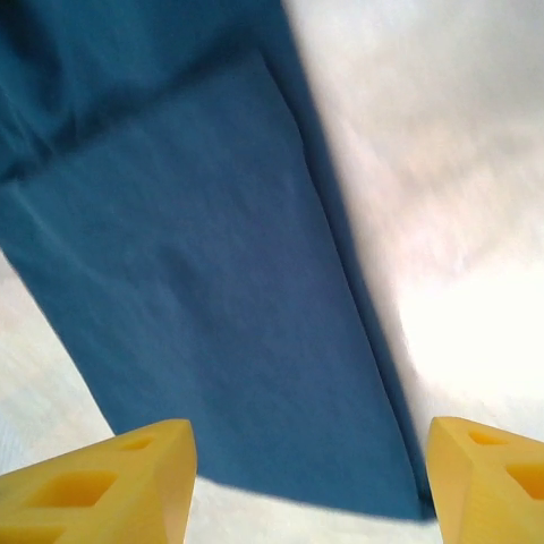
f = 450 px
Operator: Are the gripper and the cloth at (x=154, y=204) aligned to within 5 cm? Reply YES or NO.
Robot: NO
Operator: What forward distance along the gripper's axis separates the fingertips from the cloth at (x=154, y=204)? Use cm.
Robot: 10.7
